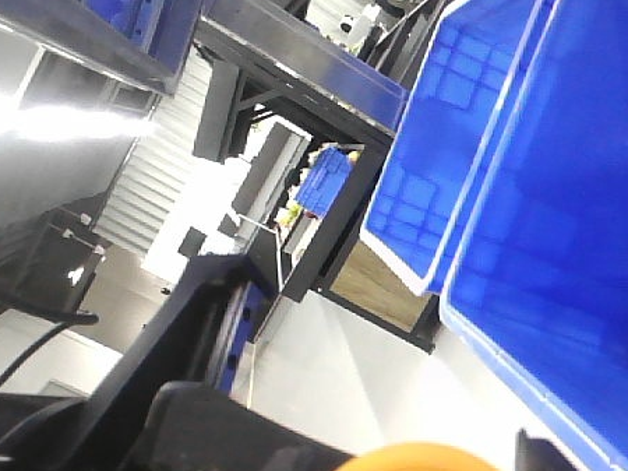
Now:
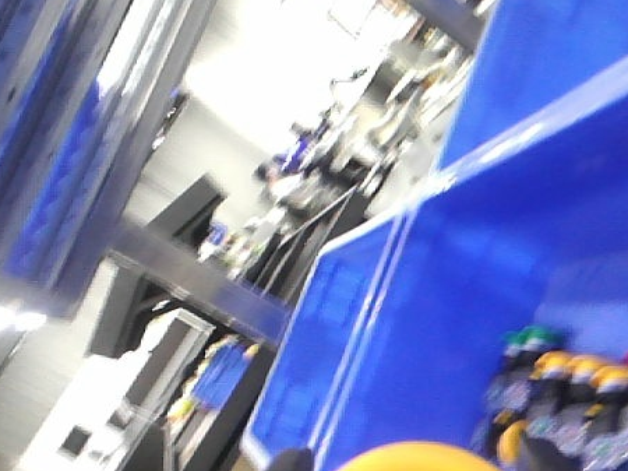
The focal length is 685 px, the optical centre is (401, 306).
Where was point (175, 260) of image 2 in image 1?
[280, 25]
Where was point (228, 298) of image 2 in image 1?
[339, 74]
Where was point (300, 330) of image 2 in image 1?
[416, 116]
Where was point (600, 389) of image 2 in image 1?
out of view
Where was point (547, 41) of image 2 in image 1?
out of view
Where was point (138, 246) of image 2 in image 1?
[237, 10]
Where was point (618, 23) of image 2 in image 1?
out of view
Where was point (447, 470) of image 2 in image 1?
moved
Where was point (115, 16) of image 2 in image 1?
out of view
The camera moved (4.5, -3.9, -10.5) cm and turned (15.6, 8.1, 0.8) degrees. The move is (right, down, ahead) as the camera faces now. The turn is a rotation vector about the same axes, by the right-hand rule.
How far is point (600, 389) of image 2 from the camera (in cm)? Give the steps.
In image 1: out of view, so can't triangulate
Estimated depth ≈ 50.8 cm
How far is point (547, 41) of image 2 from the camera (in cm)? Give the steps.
In image 1: out of view, so can't triangulate
Estimated depth ≈ 70.2 cm
